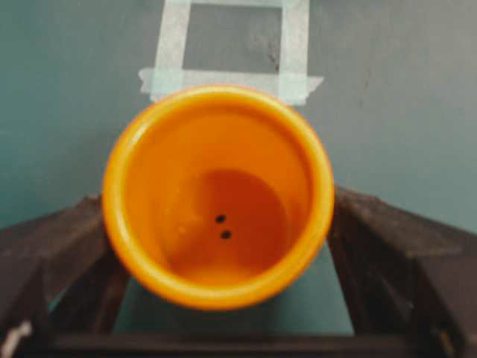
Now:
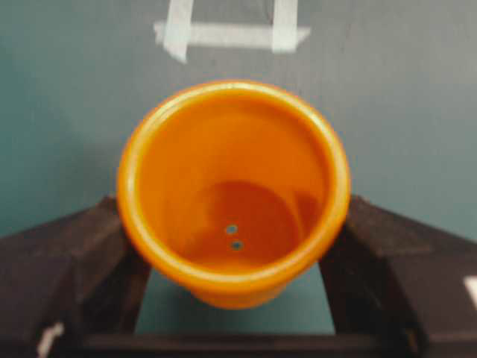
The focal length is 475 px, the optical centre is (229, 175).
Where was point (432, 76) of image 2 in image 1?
out of view
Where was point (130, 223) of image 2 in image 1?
moved
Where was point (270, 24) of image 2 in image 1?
[276, 73]
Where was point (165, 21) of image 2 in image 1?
[152, 69]
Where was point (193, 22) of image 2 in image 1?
[185, 69]
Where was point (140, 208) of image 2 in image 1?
moved
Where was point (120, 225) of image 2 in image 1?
on the gripper
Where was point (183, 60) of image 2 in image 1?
hidden
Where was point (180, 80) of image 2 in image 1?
hidden
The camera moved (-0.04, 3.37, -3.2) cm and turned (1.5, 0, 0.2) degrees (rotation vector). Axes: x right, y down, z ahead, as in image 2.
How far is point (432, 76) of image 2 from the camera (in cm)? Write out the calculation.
In image 1: out of view, so can't triangulate
Estimated depth: about 20.1 cm
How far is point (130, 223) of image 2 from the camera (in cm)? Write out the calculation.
In image 1: it moved, so can't triangulate
Estimated depth: about 10.8 cm
